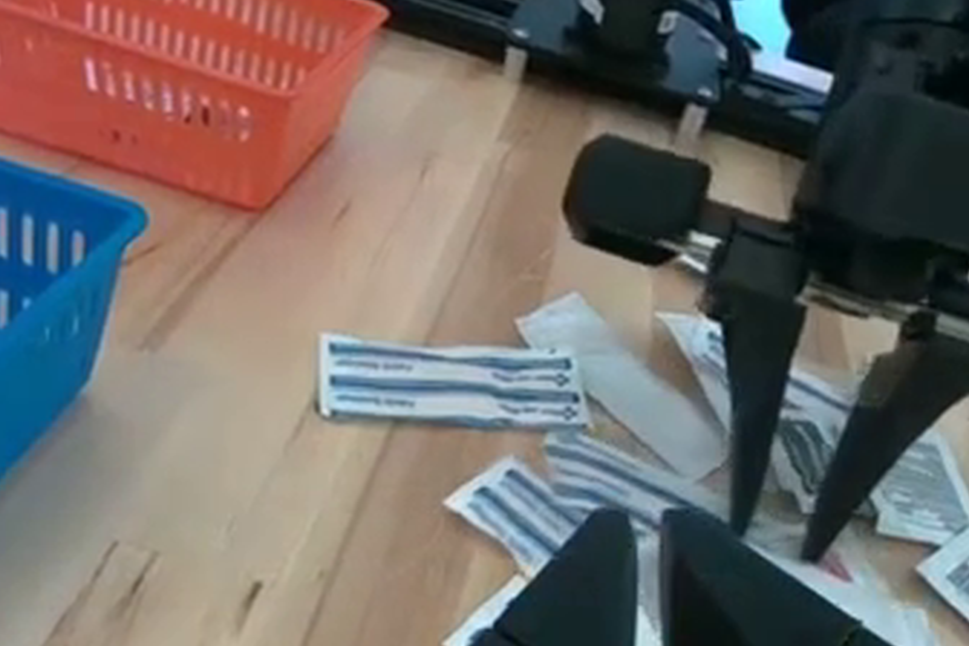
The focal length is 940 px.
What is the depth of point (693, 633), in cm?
8.7
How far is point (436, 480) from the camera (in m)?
0.28
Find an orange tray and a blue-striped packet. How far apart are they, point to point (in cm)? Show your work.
Orange tray: pixel (128, 50), depth: about 32.2 cm
Blue-striped packet: pixel (491, 387), depth: about 32.0 cm
Gap across the image: about 17.3 cm
Depth gap = 32.2 - 32.0 = 0.2 cm
Straight-line distance = sqrt(gap across the image^2 + depth gap^2) = sqrt(17.3^2 + 0.2^2) = 17.3 cm
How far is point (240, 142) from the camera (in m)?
0.34
